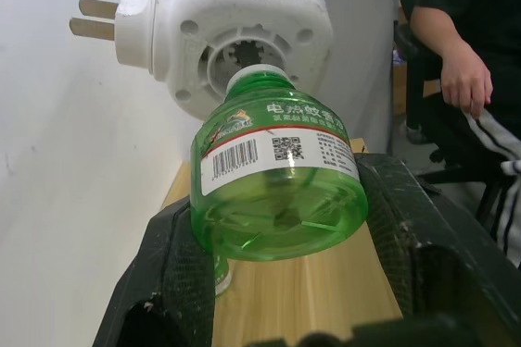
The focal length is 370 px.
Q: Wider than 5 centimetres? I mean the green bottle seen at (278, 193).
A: no
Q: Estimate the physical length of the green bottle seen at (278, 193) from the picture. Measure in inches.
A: ~2 inches
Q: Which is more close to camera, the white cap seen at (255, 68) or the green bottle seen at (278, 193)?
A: the green bottle
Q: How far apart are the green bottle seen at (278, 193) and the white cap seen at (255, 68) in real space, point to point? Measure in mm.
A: ~47 millimetres
